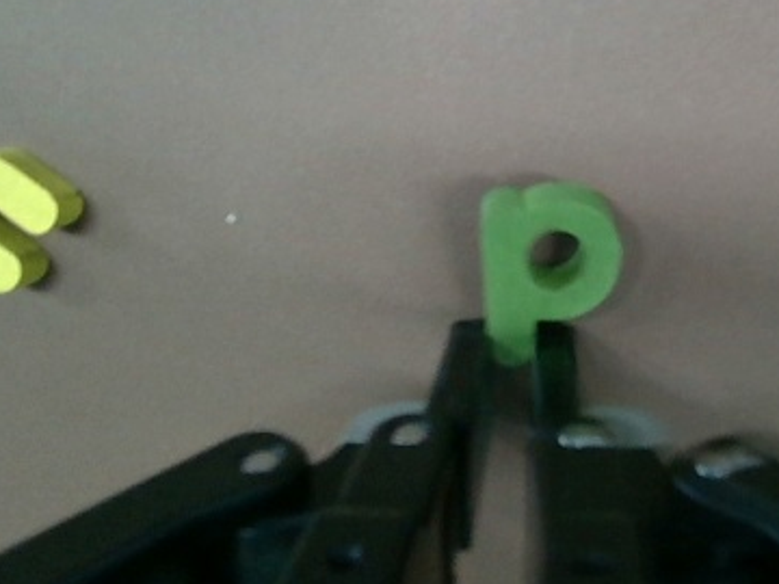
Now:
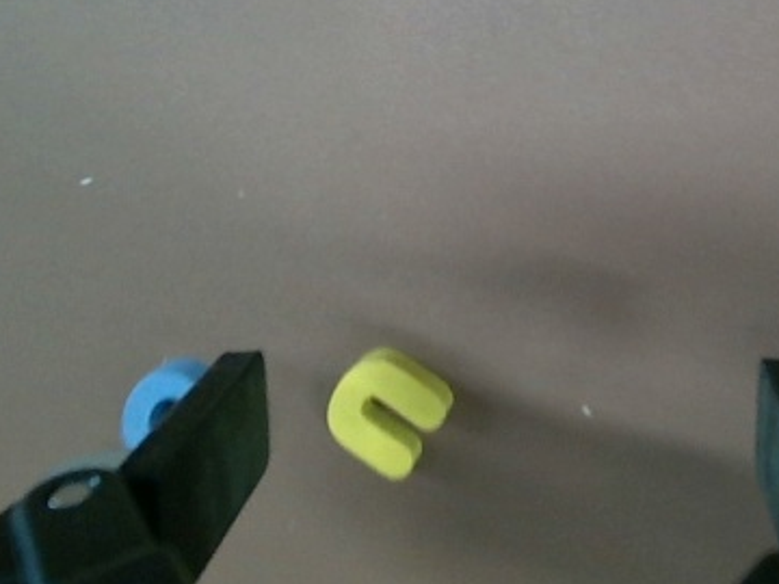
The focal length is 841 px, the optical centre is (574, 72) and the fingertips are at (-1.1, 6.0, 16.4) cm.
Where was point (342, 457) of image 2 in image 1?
out of view
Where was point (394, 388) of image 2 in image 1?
[1, 186]
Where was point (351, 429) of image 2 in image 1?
out of view
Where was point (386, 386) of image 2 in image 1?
out of view
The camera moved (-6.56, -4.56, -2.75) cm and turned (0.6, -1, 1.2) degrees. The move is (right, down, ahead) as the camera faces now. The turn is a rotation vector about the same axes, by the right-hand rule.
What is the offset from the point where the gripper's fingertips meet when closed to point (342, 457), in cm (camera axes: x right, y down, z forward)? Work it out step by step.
Match in image 1: out of view, so can't triangulate
Estimated depth ≈ 19.7 cm
Right of the camera = (x − centre x) × depth ÷ focal length = (342 − 574) × 19.7 ÷ 841 = -5.4 cm
Down from the camera = (y − centre y) × depth ÷ focal length = (457 − 72) × 19.7 ÷ 841 = 9.0 cm
From the fingertips = (right, down, depth) − fingertips = (-5.4, 9.0, 19.7) − (-1.1, 6.0, 16.4) = (-4.3, 3.0, 3.3) cm
Between the fingers? no
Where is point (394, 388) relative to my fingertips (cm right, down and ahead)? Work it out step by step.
Match in image 1: (1, 186)
Lens distortion: small
Corrected for the turn = (1, 186) rotated by (-0.6, 1, -1.2) degrees = (24, 205)
Shift in x = 24 − 394 = -370 px
Pixels from centre = 24 − 574 = -550 px
Depth = (focal length × move right − pixels from centre × move ahead) ÷ shift = (841 × (-6.56) − (-550) × (-2.75)) ÷ (-370) = (-5516.96 − 1512.5) ÷ (-370) = -7029.46 ÷ (-370) = 19.0 cm
Right of the camera = (x − centre x) × depth ÷ focal length = (394 − 574) × 19.0 ÷ 841 = -4.1 cm
Down from the camera = (y − centre y) × depth ÷ focal length = (388 − 72) × 19.0 ÷ 841 = 7.1 cm
From the fingertips = (right, down, depth) − fingertips = (-4.1, 7.1, 19.0) − (-1.1, 6.0, 16.4) = (-3.0, 1.1, 2.6) cm
Between the fingers? no
